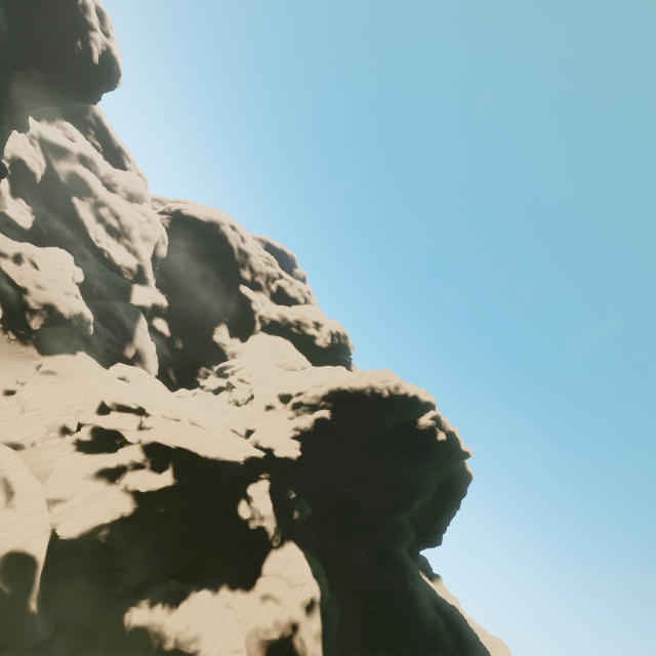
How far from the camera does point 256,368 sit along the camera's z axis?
2404 inches

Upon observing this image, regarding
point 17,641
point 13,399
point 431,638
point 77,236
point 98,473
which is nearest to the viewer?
point 17,641

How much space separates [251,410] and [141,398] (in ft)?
43.2

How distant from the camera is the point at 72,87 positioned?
5028cm

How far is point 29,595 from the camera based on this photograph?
76.4ft

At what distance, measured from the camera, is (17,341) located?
43.3 meters

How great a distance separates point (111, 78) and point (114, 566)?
232 feet

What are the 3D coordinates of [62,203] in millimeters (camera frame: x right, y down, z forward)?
(-57222, -26792, 70562)

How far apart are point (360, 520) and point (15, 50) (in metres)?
75.3

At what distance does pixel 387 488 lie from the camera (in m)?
42.5

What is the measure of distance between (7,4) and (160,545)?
64270 mm

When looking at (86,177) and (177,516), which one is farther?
(86,177)

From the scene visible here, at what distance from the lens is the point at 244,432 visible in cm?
4000

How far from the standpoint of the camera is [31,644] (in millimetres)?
23156

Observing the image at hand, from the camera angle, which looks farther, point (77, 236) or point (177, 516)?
point (77, 236)

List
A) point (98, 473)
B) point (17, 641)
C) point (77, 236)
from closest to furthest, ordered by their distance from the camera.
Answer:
point (17, 641), point (98, 473), point (77, 236)

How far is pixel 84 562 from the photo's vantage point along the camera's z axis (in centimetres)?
2589

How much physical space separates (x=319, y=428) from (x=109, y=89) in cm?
6713

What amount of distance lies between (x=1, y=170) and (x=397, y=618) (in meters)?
76.2

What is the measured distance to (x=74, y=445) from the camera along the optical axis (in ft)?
108

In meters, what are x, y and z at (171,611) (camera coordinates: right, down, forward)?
(-11.93, 21.63, 25.03)

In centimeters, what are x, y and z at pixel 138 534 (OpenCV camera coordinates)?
(-1566, 1710, 2716)

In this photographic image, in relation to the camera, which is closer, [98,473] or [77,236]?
[98,473]
